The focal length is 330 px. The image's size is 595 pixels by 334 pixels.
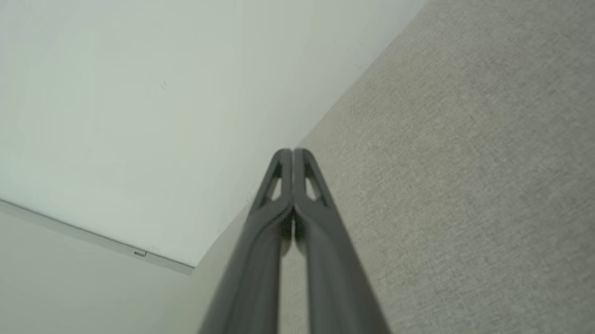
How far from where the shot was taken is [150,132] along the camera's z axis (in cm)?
76.0

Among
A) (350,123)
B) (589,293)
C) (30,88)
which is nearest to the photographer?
(589,293)

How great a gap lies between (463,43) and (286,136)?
1.669ft

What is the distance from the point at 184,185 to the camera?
0.873m

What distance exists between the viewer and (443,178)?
0.764ft

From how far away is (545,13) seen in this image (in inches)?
8.50

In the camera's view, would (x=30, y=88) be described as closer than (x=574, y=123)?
No

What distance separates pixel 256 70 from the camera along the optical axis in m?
0.647

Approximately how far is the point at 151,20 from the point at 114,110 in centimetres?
24.8

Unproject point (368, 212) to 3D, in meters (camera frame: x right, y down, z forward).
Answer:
(0.062, 0.039, 0.286)

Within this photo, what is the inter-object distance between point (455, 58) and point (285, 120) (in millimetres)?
479

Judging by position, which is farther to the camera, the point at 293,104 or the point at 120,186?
the point at 120,186

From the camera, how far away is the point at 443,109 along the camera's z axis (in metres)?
0.262

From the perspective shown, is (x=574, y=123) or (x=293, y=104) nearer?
(x=574, y=123)

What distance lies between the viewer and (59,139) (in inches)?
31.21

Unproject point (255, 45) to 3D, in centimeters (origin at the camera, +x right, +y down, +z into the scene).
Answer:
(-8.2, -23.8, 61.3)

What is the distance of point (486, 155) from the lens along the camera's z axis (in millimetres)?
211

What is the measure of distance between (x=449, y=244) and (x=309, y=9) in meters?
0.497

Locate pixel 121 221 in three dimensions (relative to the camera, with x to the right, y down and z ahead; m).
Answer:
(-0.544, 0.167, 0.994)

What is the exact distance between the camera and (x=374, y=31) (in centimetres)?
59.0

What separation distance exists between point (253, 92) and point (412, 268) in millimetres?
539

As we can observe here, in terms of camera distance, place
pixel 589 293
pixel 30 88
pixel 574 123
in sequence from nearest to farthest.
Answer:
pixel 589 293, pixel 574 123, pixel 30 88

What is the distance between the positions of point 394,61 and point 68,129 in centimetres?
78.8
